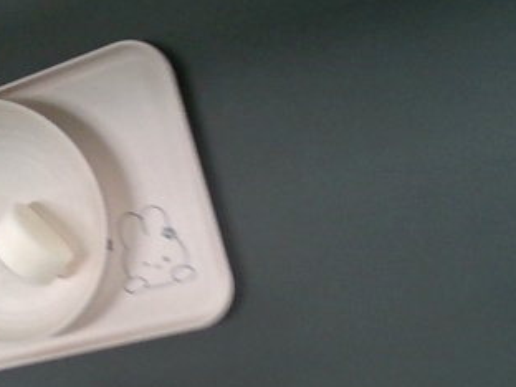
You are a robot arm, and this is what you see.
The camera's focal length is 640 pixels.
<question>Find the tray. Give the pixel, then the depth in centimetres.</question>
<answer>(181, 195), 47.6 centimetres</answer>
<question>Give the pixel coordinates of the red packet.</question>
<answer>This image doesn't seem to have a red packet in it.</answer>
